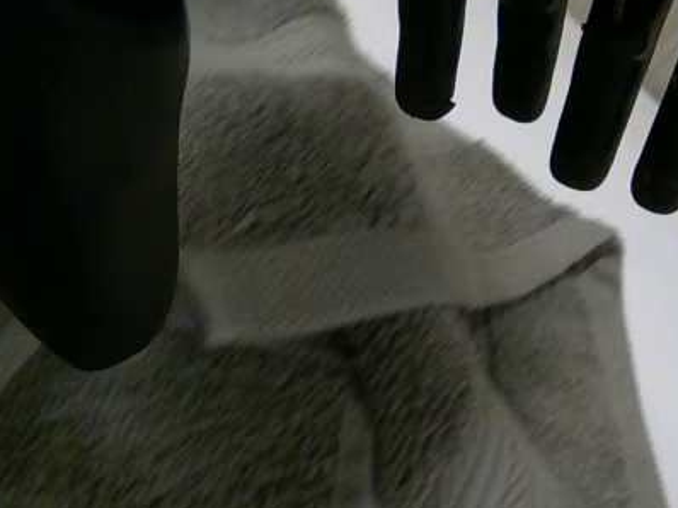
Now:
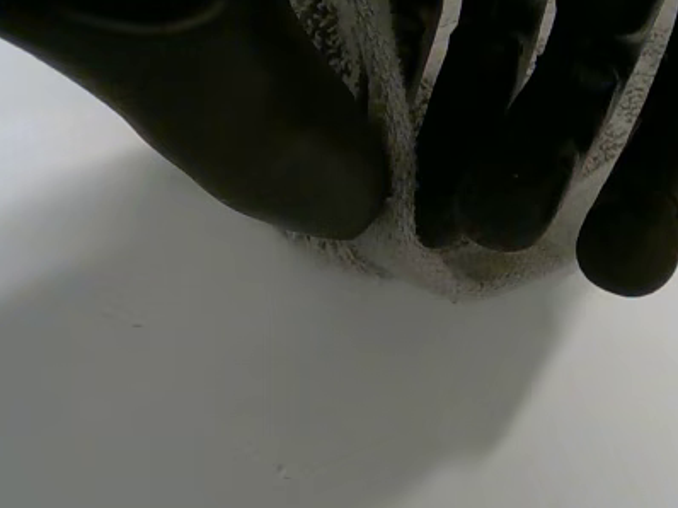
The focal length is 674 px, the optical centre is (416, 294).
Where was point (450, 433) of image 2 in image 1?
out of view
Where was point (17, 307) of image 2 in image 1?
out of view
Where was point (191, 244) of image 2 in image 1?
out of view
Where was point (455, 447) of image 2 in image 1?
out of view
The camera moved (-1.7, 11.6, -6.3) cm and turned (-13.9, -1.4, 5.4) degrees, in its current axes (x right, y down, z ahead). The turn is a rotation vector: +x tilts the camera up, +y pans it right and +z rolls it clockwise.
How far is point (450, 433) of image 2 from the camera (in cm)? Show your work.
In image 1: out of view, so can't triangulate
Depth ≈ 13.5 cm
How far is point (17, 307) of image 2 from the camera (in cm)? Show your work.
In image 1: out of view, so can't triangulate
Depth ≈ 11.3 cm
